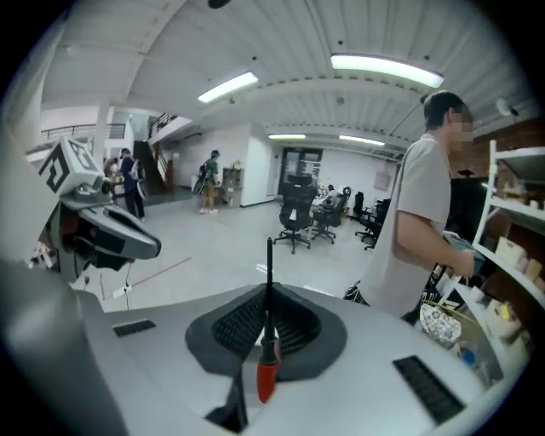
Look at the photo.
So how far away from us is pixel (181, 230) in this picture, in centimeters?
=> About 208 cm.
What's the depth to pixel (228, 203), in centimeters?
=> About 405 cm.
How far off is pixel (339, 210) from whoever took this picture, in centimeters?
=> About 226 cm.
What's the depth of pixel (381, 196) in this frame, in centimeters?
=> About 382 cm.
How far away does pixel (274, 103) sit from the point where this was shot, in centimeters?
=> About 220 cm.
